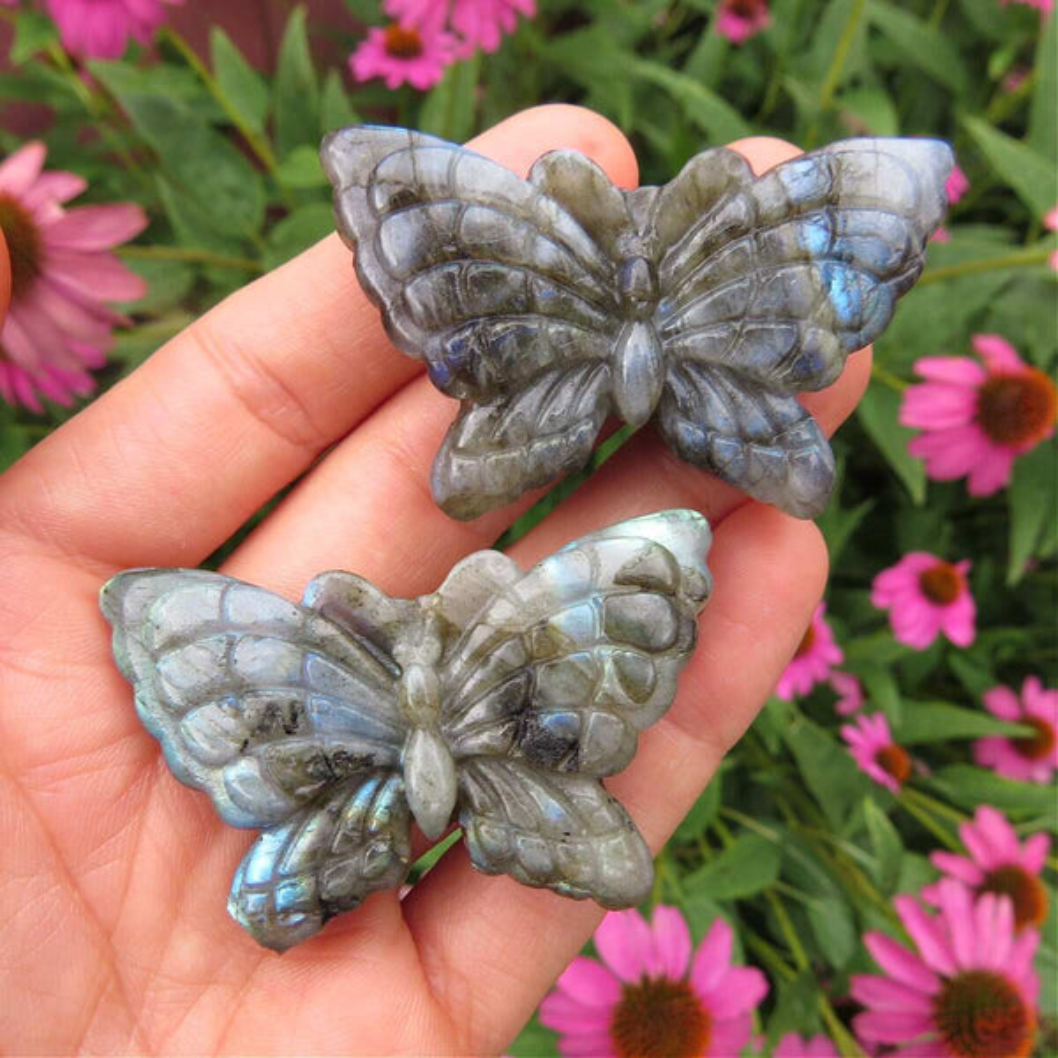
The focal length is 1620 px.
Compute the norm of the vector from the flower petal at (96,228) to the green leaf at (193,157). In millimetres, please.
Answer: It comes to 74 mm.
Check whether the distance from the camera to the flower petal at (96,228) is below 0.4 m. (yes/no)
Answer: No.
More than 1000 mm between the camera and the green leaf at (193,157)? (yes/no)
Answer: No.
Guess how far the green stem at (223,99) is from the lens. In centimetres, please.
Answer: About 59 cm.
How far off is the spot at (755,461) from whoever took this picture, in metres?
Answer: Roughly 0.47 m.
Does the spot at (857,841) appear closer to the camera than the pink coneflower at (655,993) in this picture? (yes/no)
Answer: No.
